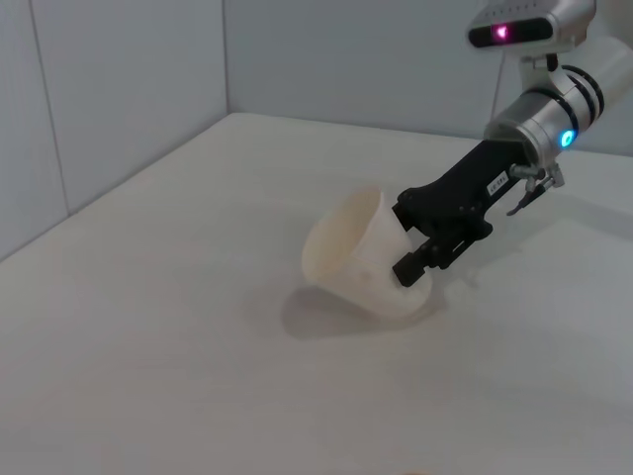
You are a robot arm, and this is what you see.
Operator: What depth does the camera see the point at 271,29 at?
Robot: ~86.4 centimetres
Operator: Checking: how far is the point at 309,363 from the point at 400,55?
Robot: ~54.8 centimetres
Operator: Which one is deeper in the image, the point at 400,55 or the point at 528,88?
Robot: the point at 400,55
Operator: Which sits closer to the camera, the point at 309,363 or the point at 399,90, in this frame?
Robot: the point at 309,363
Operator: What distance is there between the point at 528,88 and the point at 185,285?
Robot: ~32.4 centimetres
